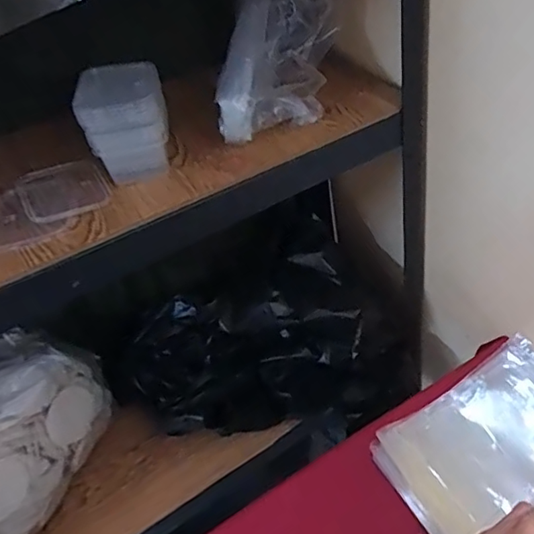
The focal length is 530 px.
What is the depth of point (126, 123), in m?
0.563
